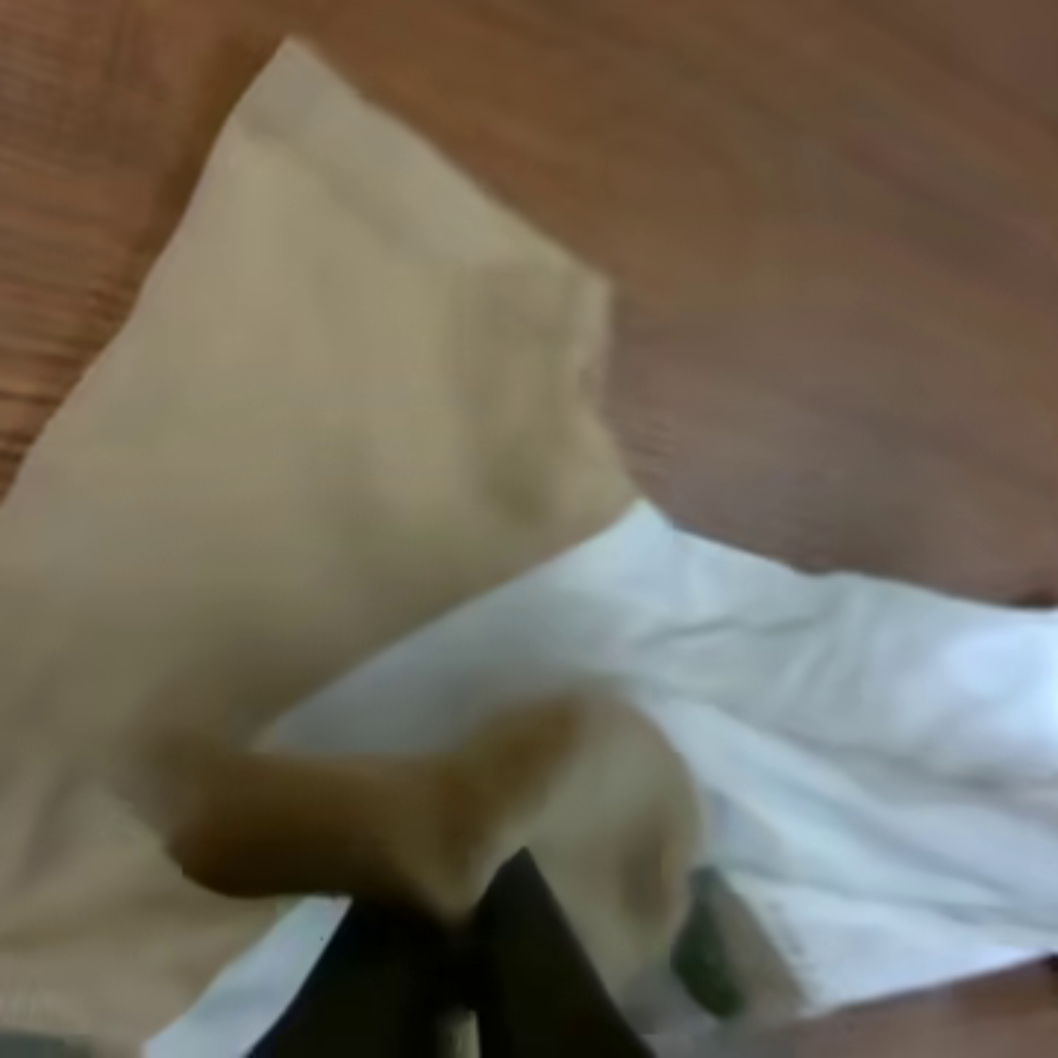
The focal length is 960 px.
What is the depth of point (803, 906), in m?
0.212
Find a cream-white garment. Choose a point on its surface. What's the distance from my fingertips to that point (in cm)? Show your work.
Where the fingertips would meet: at (458, 868), depth ≈ 9.5 cm
Cream-white garment: at (768, 650), depth ≈ 21.0 cm
Ahead = object depth - fingertip depth = 21.0 - 9.5 = 11.5 cm
Right of the fingertips ≈ 6.7 cm
Down from the fingertips ≈ -0.7 cm
Distance = sqrt(ahead^2 + right^2 + down^2) = sqrt(11.5^2 + 6.7^2 + (-0.7)^2) = 13.3 cm
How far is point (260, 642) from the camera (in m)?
0.155
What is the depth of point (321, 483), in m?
0.161
